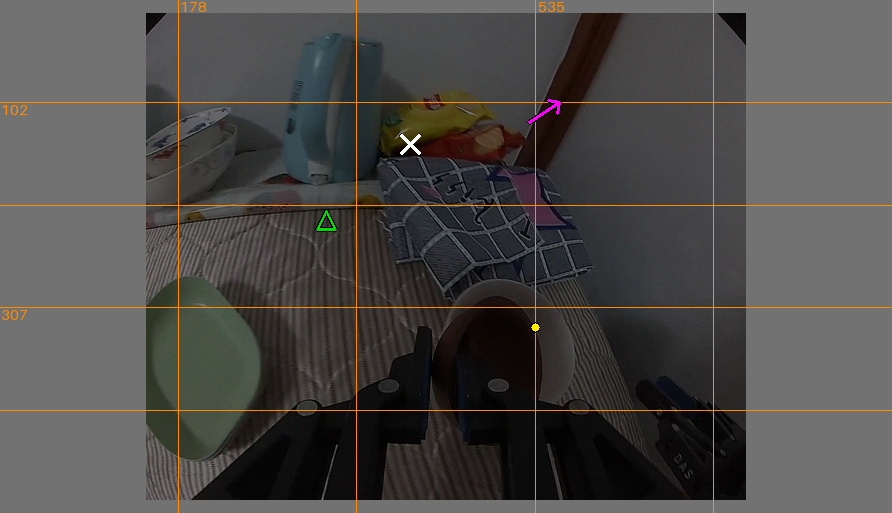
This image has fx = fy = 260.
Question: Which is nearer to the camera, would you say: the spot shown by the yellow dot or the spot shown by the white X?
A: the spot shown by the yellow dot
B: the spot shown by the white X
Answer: A

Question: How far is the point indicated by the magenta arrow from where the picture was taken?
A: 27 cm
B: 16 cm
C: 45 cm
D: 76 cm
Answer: C

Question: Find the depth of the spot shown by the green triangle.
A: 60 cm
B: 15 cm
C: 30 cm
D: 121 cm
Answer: C

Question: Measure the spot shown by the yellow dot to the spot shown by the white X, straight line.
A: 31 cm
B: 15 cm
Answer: A

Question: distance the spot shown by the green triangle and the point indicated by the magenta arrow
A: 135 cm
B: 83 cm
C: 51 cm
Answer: C

